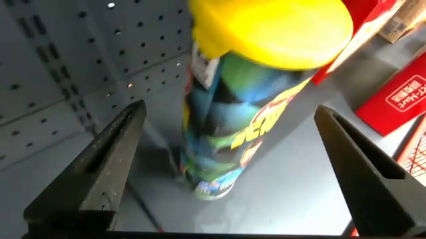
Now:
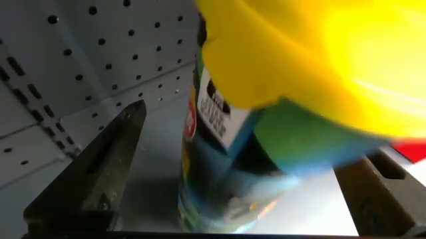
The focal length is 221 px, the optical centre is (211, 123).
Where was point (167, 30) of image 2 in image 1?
[169, 22]
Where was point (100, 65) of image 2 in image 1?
[115, 51]
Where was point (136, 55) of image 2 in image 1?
[143, 43]
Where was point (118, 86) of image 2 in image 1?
[129, 69]
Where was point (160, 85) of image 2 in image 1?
[163, 70]
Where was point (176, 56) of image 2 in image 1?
[176, 44]
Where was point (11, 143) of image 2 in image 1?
[46, 114]
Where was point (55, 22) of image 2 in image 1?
[83, 16]
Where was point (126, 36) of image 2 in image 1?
[136, 27]
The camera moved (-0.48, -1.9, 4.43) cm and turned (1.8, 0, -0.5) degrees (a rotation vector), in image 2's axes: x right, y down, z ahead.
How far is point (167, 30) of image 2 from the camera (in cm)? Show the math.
Same point in image 1: (169, 22)
Lens distortion: small
Corrected for the turn = (169, 22) rotated by (-1.8, 0, 0.5) degrees = (170, 30)
Disparity in x = 170 - 167 = 3 px, too small to triangulate
Estimated depth ~ 20.7 cm
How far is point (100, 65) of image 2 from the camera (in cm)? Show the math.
Same point in image 1: (115, 51)
Lens distortion: small
Corrected for the turn = (115, 51) rotated by (-1.8, 0, 0.5) degrees = (117, 58)
Disparity in x = 117 - 100 = 17 px
Pixels from centre = 117 - 211 = -94 px
Depth = (focal length * move right - pixels from centre * move ahead) / disparity = (221 * (-0.48) - (-94) * 4.43) / 17 = (-106.08 - (-416.42)) / 17 = 310.34 / 17 = 18.3 cm
